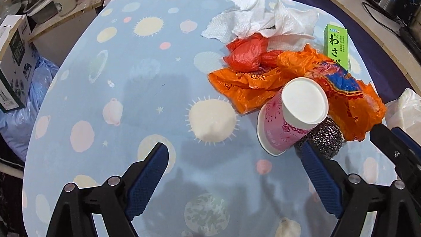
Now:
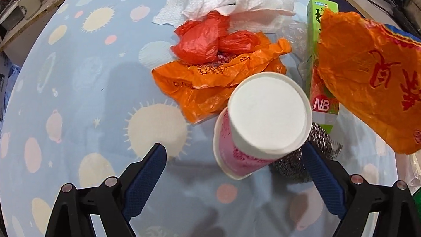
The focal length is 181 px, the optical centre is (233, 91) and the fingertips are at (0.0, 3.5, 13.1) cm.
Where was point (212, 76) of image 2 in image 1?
[259, 81]
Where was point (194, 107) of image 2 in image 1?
[245, 101]
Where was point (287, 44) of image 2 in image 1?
[309, 61]
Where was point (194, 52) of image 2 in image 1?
[243, 62]
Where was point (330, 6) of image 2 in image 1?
[342, 32]
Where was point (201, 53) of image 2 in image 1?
[249, 64]
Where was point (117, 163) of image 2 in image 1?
[178, 142]
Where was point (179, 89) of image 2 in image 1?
[231, 89]
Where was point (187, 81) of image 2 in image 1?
[241, 83]
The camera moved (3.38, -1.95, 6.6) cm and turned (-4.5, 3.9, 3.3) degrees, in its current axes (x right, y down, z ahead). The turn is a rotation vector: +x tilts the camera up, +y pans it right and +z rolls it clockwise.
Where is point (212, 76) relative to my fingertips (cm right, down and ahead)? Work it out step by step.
Same point in image 1: (259, 81)
Lens distortion: small
Corrected for the turn = (259, 81) rotated by (4.5, -3.9, -3.3) degrees = (246, 66)
Parallax in x = 246 − 212 = 34 px
Pixels from centre = 246 − 233 = 13 px
Depth = (focal length × move right − pixels from centre × move ahead) ÷ parallax = (181 × 3.38 − 13 × 6.6) ÷ 34 = (611.78 − 85.8) ÷ 34 = 525.98 ÷ 34 = 15.5 cm
Right of the camera ≈ -1.7 cm
Down from the camera ≈ -1.4 cm
From the fingertips = (right, down, depth) − fingertips = (-1.7, -1.4, 15.5) − (0.0, 3.5, 13.1) = (-1.7, -4.9, 2.4) cm
Is that point where the fingertips would close? no
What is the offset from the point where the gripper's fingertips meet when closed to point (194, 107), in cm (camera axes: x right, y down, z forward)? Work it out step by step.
Same point in image 1: (245, 101)
Lens distortion: small
Corrected for the turn = (245, 101) rotated by (4.5, -3.9, -3.3) degrees = (233, 86)
Parallax in x = 233 − 194 = 39 px
Pixels from centre = 233 − 233 = 0 px
Depth = (focal length × move right − pixels from centre × move ahead) ÷ parallax = (181 × 3.38 − 0 × 6.6) ÷ 39 = (611.78 − 0) ÷ 39 = 611.78 ÷ 39 = 15.7 cm
Right of the camera = (x − centre x) × depth ÷ focal length = (194 − 233) × 15.7 ÷ 181 = -3.4 cm
Down from the camera = (y − centre y) × depth ÷ focal length = (107 − 91) × 15.7 ÷ 181 = 1.4 cm
From the fingertips = (right, down, depth) − fingertips = (-3.4, 1.4, 15.7) − (0.0, 3.5, 13.1) = (-3.4, -2.1, 2.6) cm
Is that point where the fingertips would close? no
